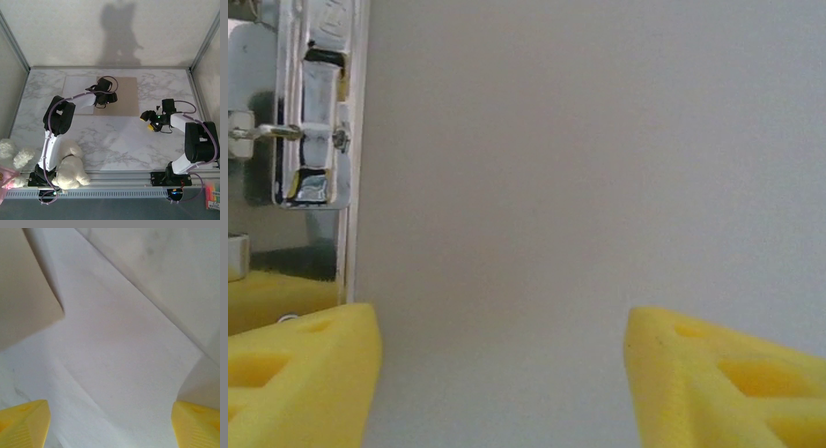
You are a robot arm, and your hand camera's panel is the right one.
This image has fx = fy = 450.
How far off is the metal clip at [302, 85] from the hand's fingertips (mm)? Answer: 62 millimeters.
